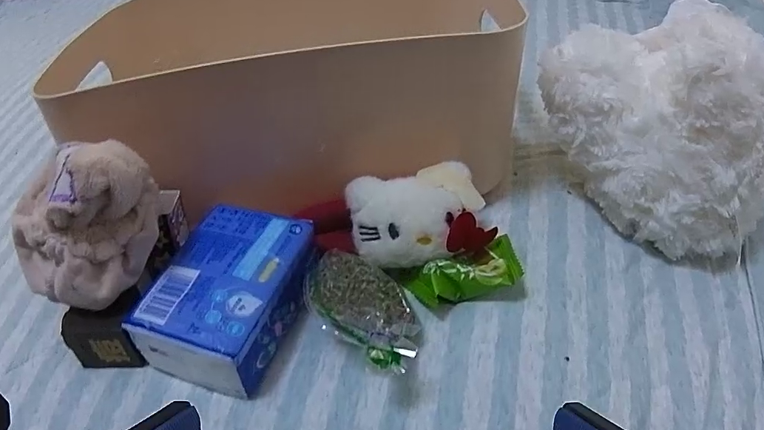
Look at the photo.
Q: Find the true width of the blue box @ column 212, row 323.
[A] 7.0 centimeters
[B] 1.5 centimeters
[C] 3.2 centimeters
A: [A] 7.0 centimeters
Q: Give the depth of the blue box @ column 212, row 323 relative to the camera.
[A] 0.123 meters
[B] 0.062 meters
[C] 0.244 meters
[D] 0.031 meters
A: [C] 0.244 meters
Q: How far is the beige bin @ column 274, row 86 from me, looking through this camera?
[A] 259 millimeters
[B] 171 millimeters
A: [A] 259 millimeters
